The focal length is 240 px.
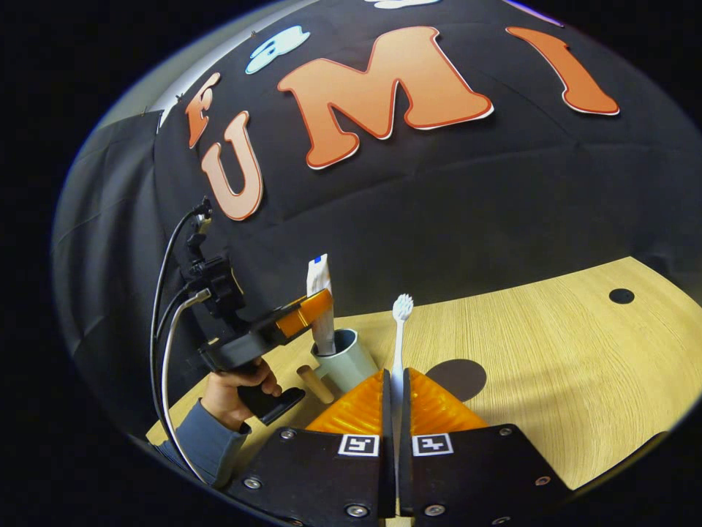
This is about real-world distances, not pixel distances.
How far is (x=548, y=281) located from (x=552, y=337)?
0.640 ft

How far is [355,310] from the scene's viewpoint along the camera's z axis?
1.964ft

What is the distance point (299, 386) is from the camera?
361 millimetres

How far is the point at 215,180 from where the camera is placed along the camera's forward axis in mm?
592

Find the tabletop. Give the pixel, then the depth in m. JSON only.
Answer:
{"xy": [567, 344], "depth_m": 0.199}

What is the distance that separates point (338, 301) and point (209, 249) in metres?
0.525

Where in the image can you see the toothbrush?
[400, 333]

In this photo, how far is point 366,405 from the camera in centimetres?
9.5

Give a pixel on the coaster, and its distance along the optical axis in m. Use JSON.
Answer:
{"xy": [460, 375], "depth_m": 0.257}

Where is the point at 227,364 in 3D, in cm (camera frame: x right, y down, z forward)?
(-11.0, 9.4, 16.2)

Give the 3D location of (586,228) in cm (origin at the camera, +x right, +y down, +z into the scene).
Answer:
(44.6, -8.5, 27.4)

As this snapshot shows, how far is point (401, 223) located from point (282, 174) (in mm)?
294

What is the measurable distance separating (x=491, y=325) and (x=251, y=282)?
27.21 inches

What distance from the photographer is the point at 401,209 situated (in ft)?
1.376

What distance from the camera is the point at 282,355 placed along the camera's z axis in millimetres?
499

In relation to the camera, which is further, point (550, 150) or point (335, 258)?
point (335, 258)

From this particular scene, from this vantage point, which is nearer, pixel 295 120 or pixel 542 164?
pixel 542 164

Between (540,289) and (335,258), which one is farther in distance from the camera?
(335,258)

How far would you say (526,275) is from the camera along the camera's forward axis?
38.1 centimetres

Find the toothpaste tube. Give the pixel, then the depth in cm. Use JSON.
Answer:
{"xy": [325, 335], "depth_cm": 28.0}

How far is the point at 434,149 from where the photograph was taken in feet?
1.099

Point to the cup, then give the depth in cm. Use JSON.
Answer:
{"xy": [345, 361], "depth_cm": 27.4}
